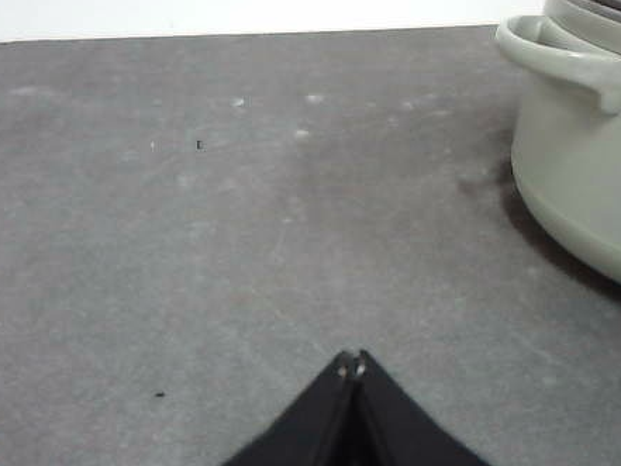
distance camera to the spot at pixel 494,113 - 0.533 m
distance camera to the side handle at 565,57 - 0.267 m
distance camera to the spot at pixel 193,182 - 0.447 m
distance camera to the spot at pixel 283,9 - 0.739 m
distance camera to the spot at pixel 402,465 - 0.084 m
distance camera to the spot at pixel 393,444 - 0.089 m
